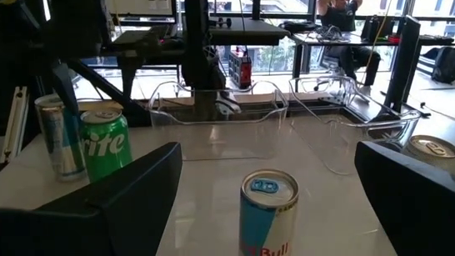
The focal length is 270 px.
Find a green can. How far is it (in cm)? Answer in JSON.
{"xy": [105, 128], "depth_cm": 40.0}
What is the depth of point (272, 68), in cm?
348.2
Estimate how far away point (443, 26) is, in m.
4.547
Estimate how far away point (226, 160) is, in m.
0.530
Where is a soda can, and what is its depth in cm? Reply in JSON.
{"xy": [270, 188], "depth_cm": 24.5}
